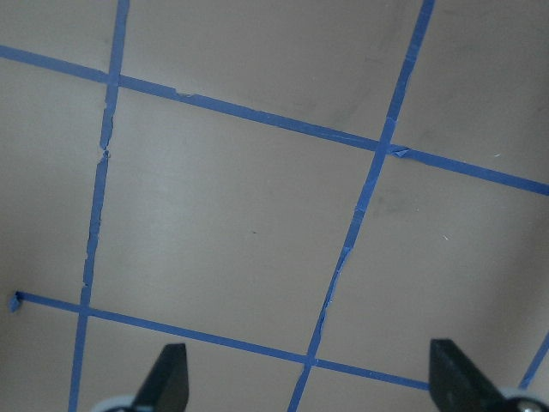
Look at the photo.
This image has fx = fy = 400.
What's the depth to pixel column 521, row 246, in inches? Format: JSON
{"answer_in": 15.0}

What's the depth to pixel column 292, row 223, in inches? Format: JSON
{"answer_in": 14.9}

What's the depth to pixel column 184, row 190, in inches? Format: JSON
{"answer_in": 14.6}

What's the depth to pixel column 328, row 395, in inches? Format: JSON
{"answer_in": 17.3}

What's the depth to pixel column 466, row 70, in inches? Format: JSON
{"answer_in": 13.2}

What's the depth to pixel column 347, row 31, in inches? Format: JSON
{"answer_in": 12.9}

